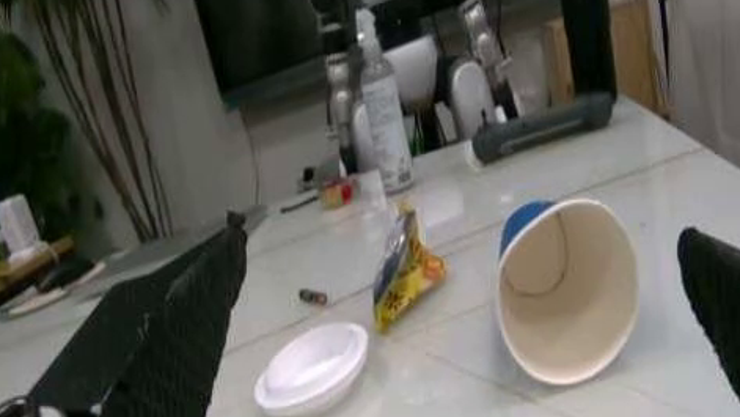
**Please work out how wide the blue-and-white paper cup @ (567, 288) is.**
8.9 cm.

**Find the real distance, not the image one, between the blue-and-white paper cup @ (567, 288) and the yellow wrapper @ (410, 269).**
19.6 cm.

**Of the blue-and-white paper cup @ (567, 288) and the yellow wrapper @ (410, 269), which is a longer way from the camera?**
The yellow wrapper.

